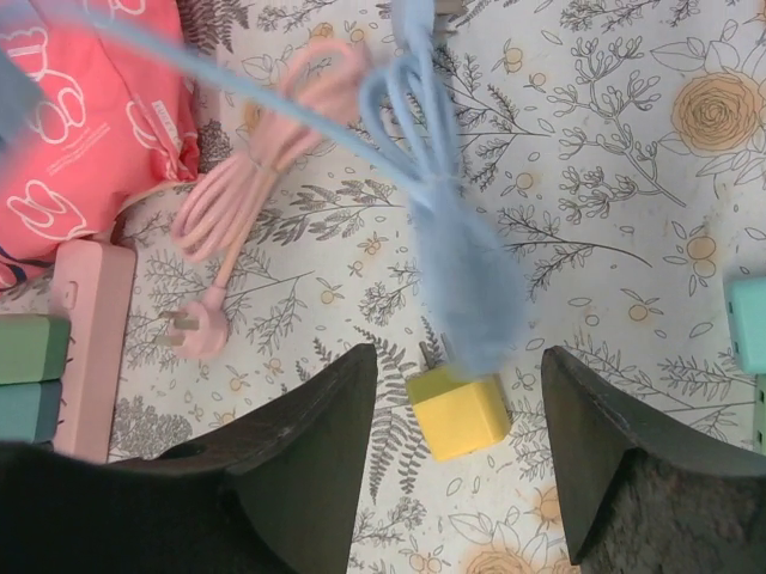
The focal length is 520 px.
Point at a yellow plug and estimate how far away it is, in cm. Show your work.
Position in the image: (461, 413)
Edge pixels: (412, 409), (498, 380)
Span in the image = sqrt((498 - 412)^2 + (409 - 380)^2) = 91 px
Physical span: about 4.5 cm
Depth = focal length * physical span / span in the image = 520 * 4.5 / 91 = 25.7 cm
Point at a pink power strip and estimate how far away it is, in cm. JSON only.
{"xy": [95, 268], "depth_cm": 33.8}
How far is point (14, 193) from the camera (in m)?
0.317
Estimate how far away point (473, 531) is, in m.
0.278
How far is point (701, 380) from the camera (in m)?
0.244
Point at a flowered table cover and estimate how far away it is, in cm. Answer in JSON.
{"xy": [658, 113], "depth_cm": 25.4}
